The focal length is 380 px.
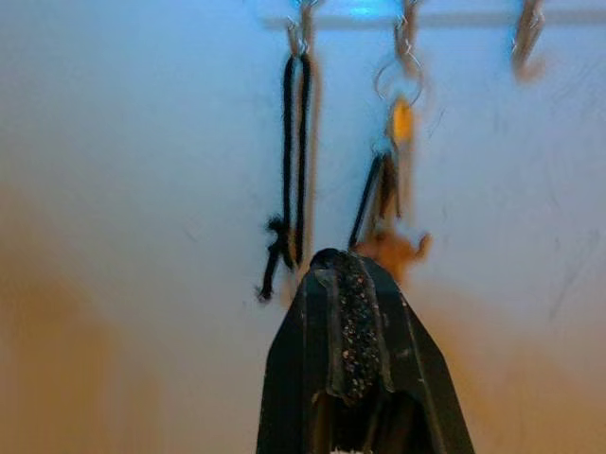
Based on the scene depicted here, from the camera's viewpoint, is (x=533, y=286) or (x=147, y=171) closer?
(x=533, y=286)

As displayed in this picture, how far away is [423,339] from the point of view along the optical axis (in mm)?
76

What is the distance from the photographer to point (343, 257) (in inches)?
3.86

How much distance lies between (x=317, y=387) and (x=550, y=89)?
12.2 cm

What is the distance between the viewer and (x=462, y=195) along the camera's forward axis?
5.59 inches

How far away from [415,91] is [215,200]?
0.325 feet

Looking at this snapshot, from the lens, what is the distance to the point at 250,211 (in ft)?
0.575

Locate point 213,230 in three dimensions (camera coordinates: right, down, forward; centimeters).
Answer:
(-4.3, 0.4, 18.5)

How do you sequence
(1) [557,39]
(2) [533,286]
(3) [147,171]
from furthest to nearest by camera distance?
(3) [147,171], (2) [533,286], (1) [557,39]

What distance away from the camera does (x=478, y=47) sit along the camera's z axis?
127 millimetres

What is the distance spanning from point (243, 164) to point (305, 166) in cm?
2.9

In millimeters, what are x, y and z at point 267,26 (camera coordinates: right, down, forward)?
(-14, -76, 148)

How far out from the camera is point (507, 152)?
13.4cm

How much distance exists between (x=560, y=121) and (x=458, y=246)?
0.054 meters

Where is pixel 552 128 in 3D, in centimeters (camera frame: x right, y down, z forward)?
(8.4, -3.2, 12.8)

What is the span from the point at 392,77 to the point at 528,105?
0.047 meters

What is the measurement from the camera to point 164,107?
175mm

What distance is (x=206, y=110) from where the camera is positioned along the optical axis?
6.61 inches

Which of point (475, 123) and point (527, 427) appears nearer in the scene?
point (475, 123)

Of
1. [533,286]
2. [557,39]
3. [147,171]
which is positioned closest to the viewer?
[557,39]

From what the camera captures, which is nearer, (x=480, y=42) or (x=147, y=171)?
(x=480, y=42)

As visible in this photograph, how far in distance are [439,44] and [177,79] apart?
10.9cm

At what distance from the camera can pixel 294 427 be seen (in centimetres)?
6.2
